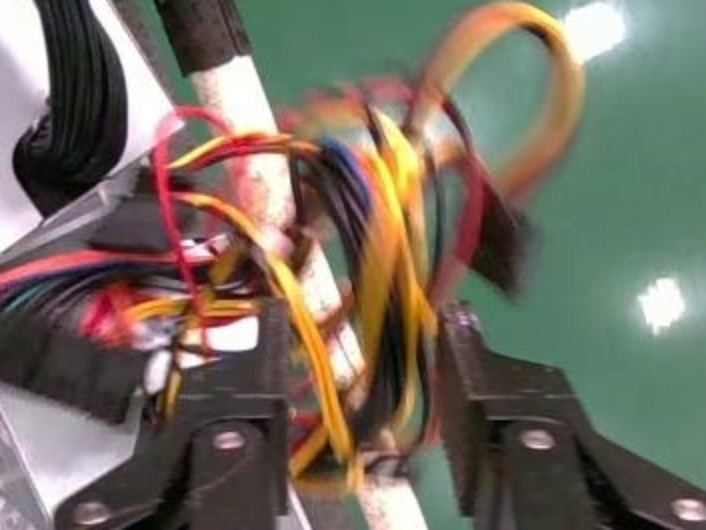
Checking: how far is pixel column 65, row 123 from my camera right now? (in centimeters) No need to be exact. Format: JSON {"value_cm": 19}
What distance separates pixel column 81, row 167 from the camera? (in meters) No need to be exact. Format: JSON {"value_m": 0.20}
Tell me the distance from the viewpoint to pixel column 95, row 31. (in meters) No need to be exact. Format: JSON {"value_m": 0.18}
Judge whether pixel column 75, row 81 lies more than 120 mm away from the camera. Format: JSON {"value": true}
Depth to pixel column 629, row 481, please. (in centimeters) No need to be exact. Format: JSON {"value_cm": 11}
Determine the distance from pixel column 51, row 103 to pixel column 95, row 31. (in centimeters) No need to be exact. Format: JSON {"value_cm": 2}
